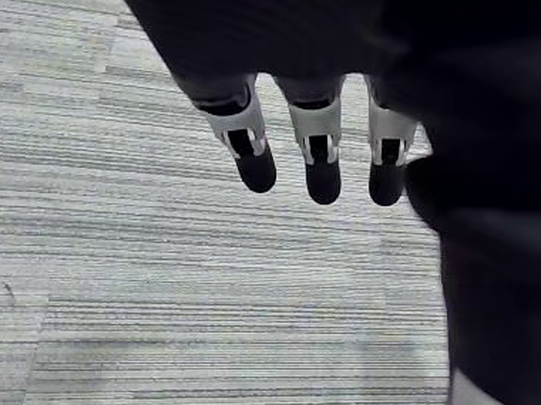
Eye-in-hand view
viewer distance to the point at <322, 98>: 136 mm
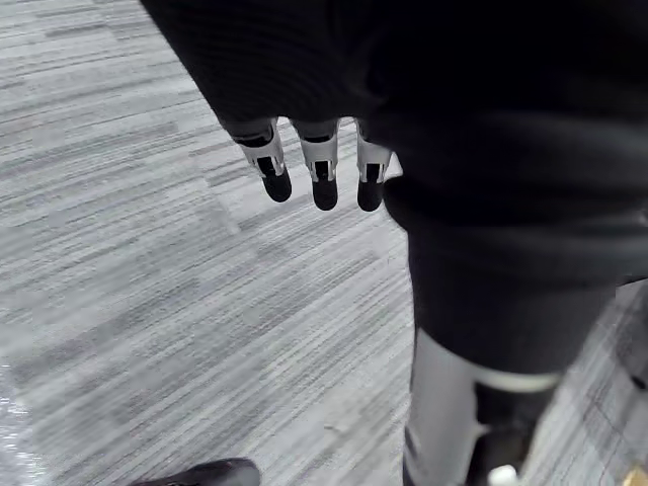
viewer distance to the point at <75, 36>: 560 mm
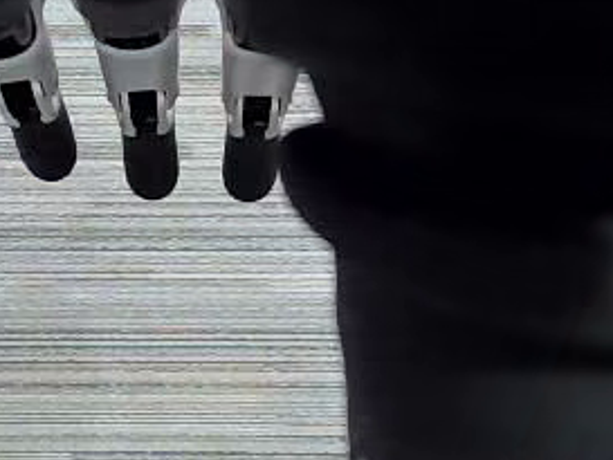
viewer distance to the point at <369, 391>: 80 mm
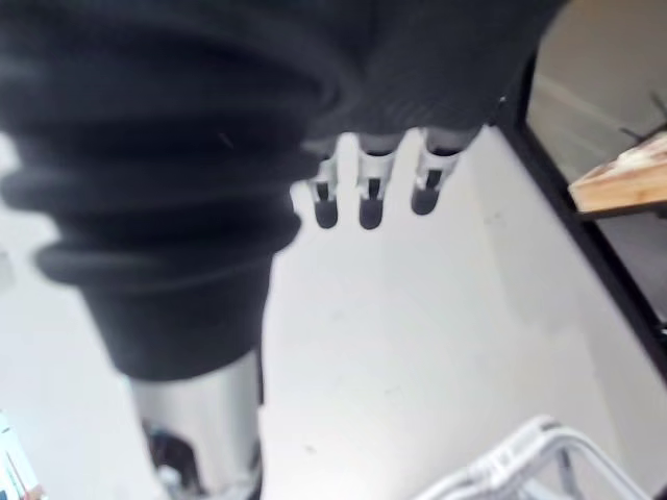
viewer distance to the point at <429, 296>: 543 mm
